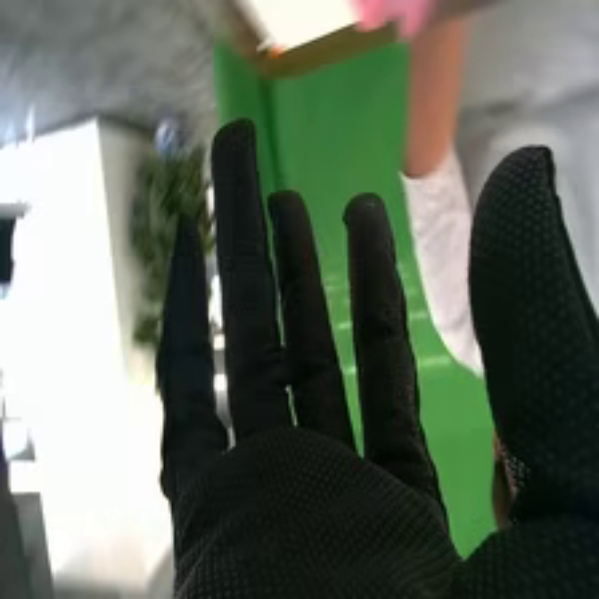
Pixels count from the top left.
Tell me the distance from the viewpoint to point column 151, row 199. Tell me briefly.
The camera is 2.11 m from point column 151, row 199.

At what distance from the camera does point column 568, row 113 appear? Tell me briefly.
It's 0.52 m away.

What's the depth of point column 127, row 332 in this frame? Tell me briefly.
2.08 m, roughly.

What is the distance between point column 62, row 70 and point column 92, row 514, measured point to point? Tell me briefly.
It comes to 1.68 m.

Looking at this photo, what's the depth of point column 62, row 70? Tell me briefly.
Estimated at 1.59 m.

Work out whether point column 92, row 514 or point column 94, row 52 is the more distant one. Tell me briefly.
It's point column 92, row 514.

